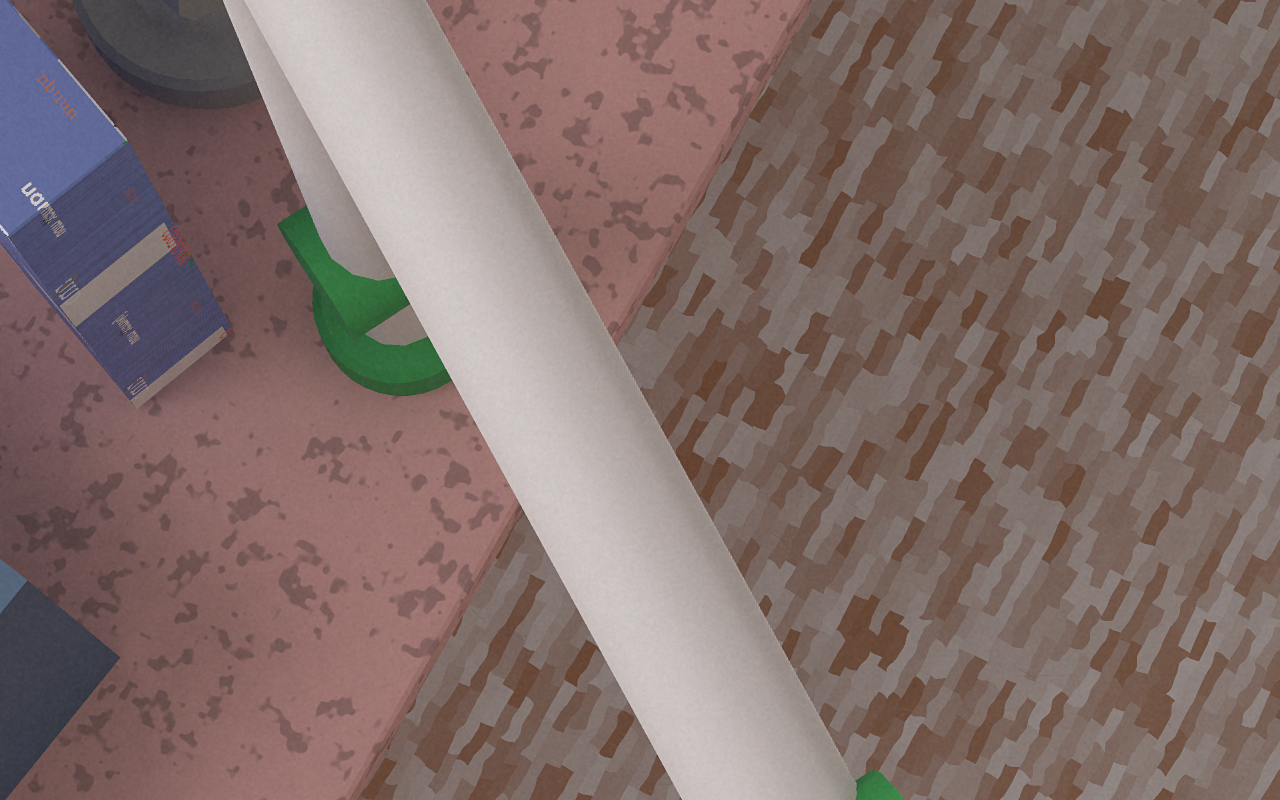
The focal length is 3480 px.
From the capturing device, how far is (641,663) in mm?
903

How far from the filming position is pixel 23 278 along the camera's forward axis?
1490 mm

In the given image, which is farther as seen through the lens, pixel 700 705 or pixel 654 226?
pixel 654 226

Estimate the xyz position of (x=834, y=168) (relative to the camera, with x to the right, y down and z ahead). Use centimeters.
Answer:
(12.3, -14.6, 219.4)

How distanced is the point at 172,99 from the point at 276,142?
48mm

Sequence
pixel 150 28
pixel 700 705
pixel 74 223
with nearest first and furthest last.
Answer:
pixel 700 705 → pixel 74 223 → pixel 150 28

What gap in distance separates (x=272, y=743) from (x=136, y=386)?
0.16 metres

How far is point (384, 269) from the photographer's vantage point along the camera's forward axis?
4.335ft

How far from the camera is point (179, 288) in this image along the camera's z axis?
1.38m

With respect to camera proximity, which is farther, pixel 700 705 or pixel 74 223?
pixel 74 223

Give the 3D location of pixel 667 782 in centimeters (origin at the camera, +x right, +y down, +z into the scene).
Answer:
(1.7, 23.3, 211.8)

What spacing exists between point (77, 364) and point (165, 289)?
13.3cm

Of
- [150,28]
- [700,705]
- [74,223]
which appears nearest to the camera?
[700,705]

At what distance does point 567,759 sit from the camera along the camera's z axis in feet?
6.96

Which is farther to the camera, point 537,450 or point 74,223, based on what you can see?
point 74,223

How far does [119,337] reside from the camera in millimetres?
1373

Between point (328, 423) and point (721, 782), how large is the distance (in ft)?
1.98

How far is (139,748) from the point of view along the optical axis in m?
1.45

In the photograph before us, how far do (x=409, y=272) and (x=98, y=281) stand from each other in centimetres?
41.0

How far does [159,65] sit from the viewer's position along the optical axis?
147.2 cm

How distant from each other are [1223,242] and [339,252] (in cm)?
100.1

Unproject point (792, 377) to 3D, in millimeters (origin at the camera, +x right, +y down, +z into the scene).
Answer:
(95, -14, 2168)

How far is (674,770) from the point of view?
2.985ft
